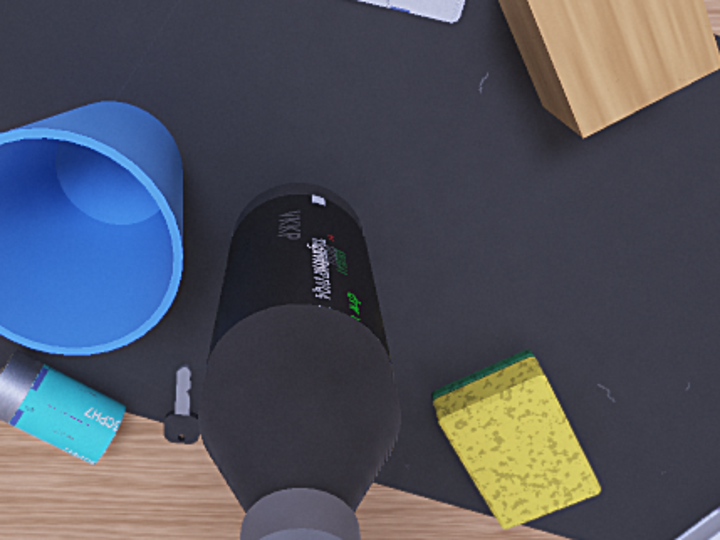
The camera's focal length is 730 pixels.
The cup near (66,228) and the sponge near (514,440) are 23.5 cm apart.
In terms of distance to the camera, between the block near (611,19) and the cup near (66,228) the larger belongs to the cup.
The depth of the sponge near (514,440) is 36.6 cm.
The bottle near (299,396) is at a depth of 19.4 cm.
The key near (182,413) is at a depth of 37.1 cm.
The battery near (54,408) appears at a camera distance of 33.3 cm.
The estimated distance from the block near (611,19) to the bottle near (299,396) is 16.9 cm.
